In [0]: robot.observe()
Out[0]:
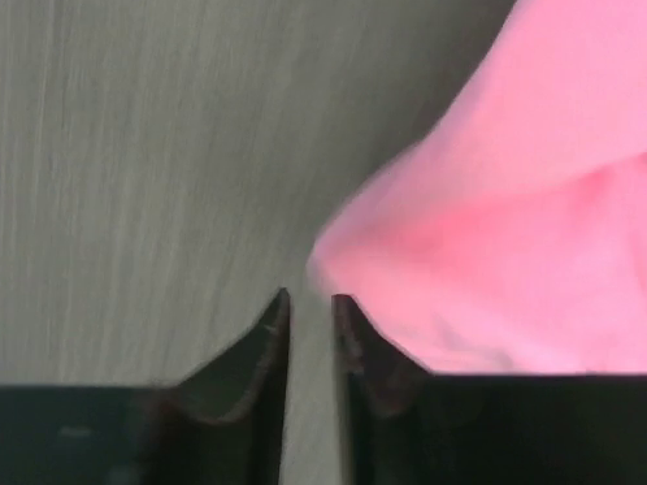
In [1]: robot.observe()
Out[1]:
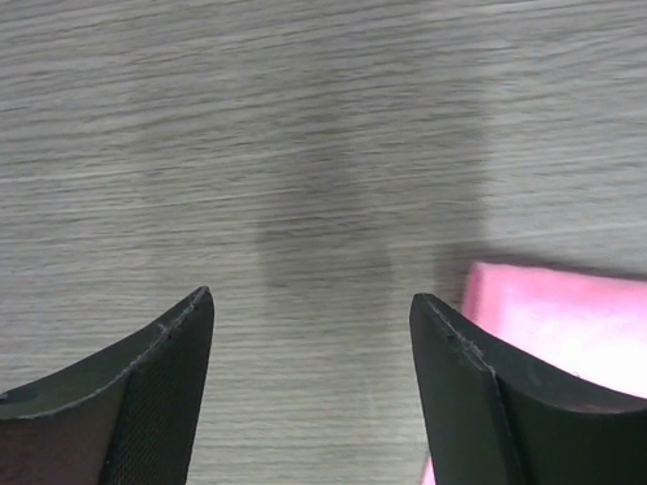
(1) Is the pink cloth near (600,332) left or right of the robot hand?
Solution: right
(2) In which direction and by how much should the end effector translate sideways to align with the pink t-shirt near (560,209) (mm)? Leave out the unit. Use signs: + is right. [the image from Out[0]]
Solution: 96
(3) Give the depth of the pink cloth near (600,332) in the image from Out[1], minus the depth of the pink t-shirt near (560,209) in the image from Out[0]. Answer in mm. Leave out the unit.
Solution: -37
